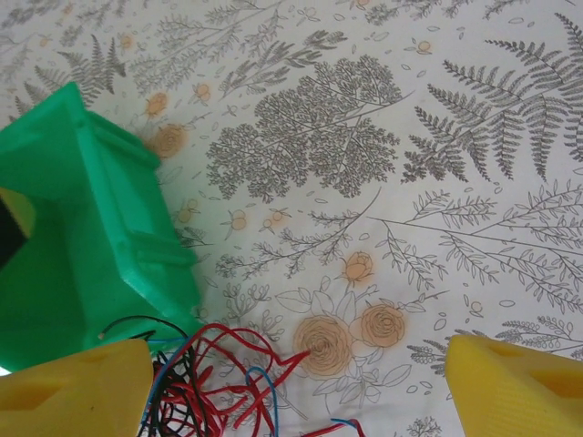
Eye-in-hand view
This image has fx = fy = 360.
> Tell me the distance from the viewpoint to point x=143, y=274. Give it in centimetres. Round it. Tell me briefly.
That's 20 cm.
> Say which is nearer to the lens: point x=429, y=55 or point x=140, y=78. Tell me briefly.
Point x=429, y=55, by the look of it.
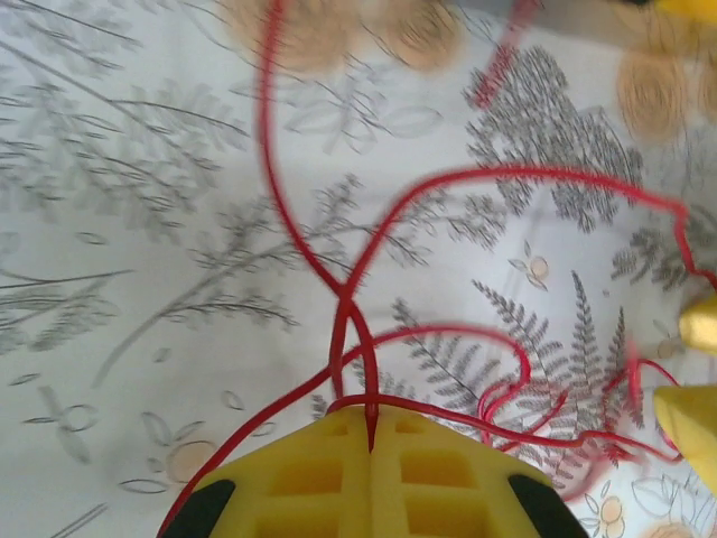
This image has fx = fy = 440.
> Tell me the distance from the viewpoint to point x=422, y=335. Give it in centimetres. Round it. Tell me briefly.
That's 14 cm.
> Say which is nearer to the lens: point x=632, y=327 or point x=449, y=334. Tell me briefly.
Point x=449, y=334, by the look of it.
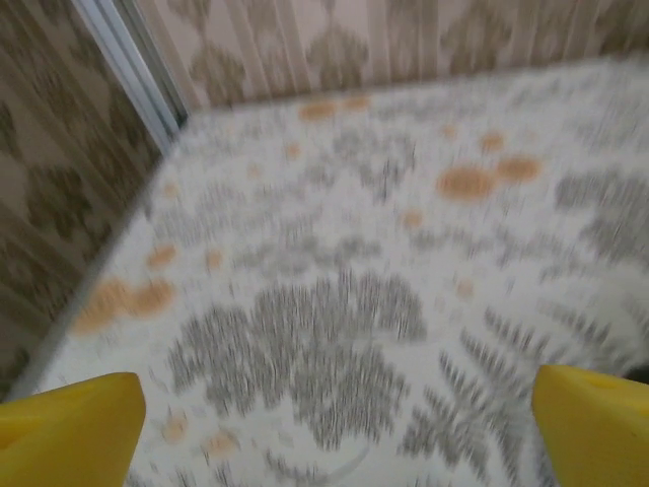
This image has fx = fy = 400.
> Tell me the distance from the viewpoint to point x=329, y=384. Give it in centimetres. Round it. Tell me briefly.
That's 21 cm.
> Say which is nearer to the lens: point x=455, y=439 or point x=151, y=79. Tell me briefly.
Point x=455, y=439, by the look of it.
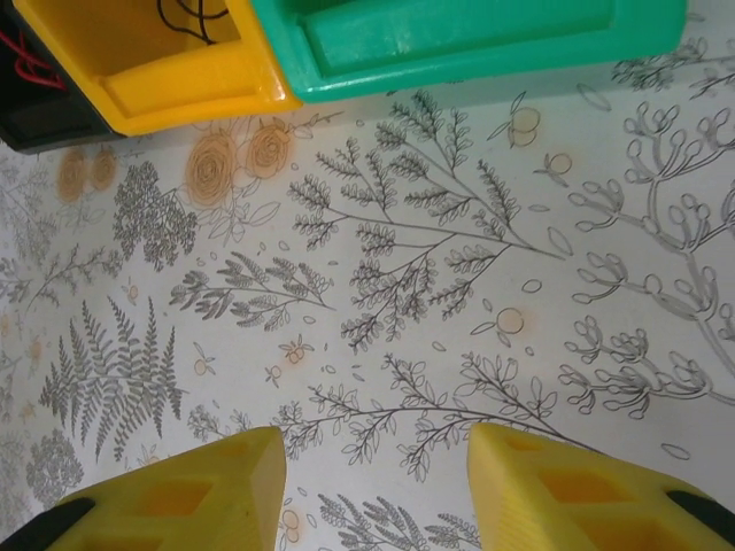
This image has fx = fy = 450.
> Tell me the distance from the viewpoint to point x=115, y=154. Give it in centimetres. Round it. Tell me briefly.
That's 29 cm.
> Say which is nearer to the lens: point x=454, y=100 or point x=95, y=294. Tell me briefly.
Point x=454, y=100, by the look of it.
